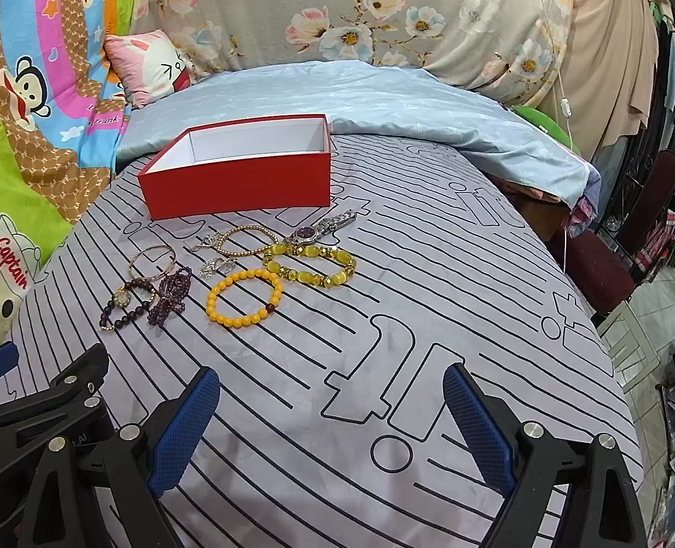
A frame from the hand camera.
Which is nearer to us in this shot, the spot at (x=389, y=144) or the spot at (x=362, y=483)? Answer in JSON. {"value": "spot at (x=362, y=483)"}
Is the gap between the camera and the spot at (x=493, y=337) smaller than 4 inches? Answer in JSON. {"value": false}
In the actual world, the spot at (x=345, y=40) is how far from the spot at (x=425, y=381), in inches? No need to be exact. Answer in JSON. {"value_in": 52}
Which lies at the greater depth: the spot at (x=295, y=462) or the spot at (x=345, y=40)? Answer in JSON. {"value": "spot at (x=345, y=40)"}
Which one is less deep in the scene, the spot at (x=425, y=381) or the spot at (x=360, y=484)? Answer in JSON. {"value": "spot at (x=360, y=484)"}
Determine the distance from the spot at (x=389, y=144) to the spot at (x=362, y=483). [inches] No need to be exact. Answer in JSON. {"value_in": 20}
